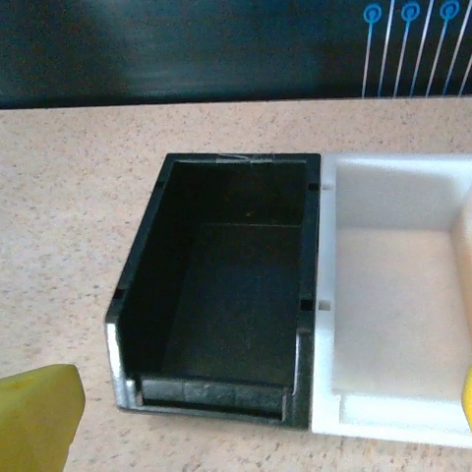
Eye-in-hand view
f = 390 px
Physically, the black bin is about 17.8 centimeters in length.
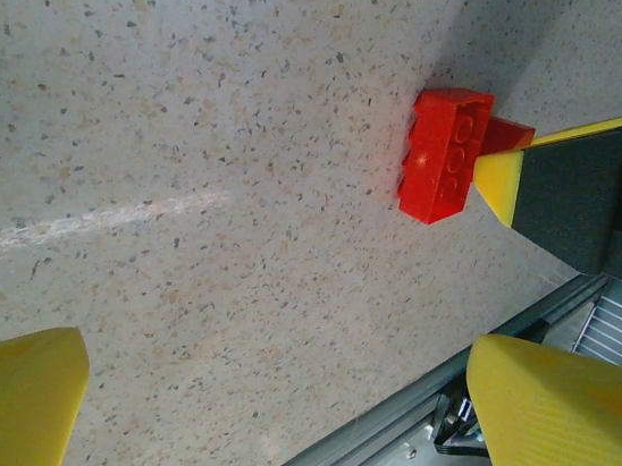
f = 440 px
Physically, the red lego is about 6.9 centimeters in length.
